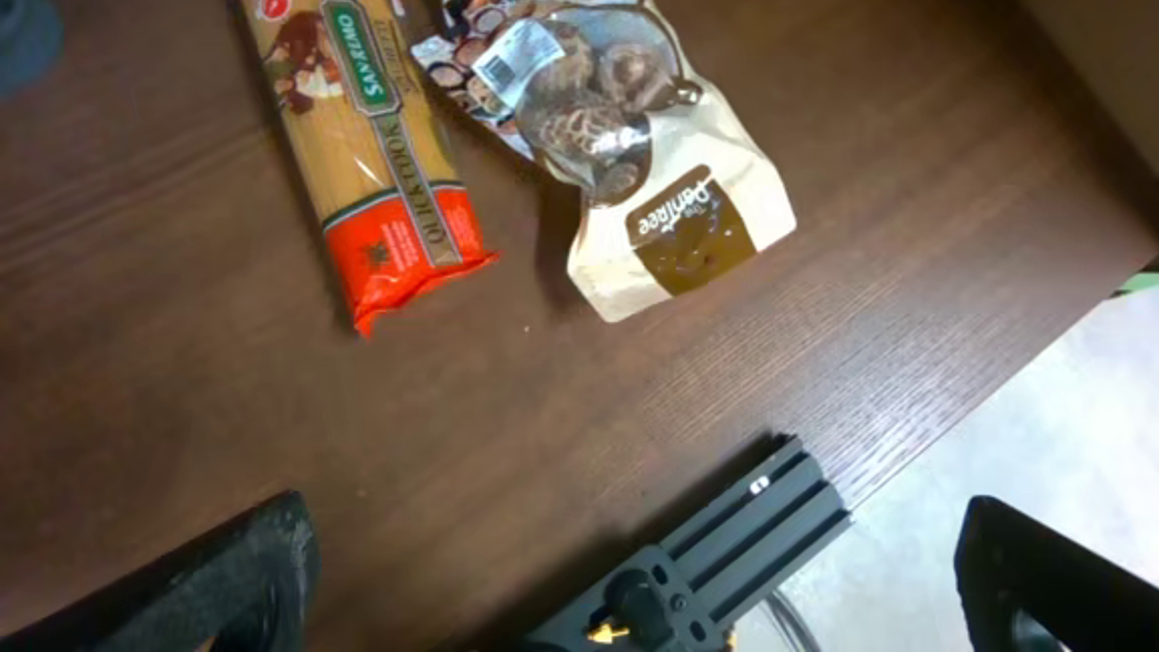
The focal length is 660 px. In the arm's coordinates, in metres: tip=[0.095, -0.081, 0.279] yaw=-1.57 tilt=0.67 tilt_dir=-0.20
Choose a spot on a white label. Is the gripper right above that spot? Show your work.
White label: at (526, 49)
Going straight down, the gripper lands at: (562, 459)
Gap right in the image ≈ -0.031 m
Gap up in the image ≈ 0.242 m
Image right, in the arm's axes = (cos(yaw), sin(yaw)) = (cos(-1.57), sin(-1.57)) = (0.001, -1.000)
Image up, in the arm's axes = (-sin(yaw), cos(yaw)) = (1.000, 0.001)
Move = gap right × image right + gap up × image up = -0.031 × (0.001, -1.000) + 0.242 × (1.000, 0.001) = (0.242, 0.031) m
Target = tip + move = (0.095, -0.081) + (0.242, 0.031) = (0.337, -0.050) m
Distance to move = √(0.242² + 0.031²) = 0.244 m
Lined up (within 0.02 m)? 0.244 ≥ 0.02, so no
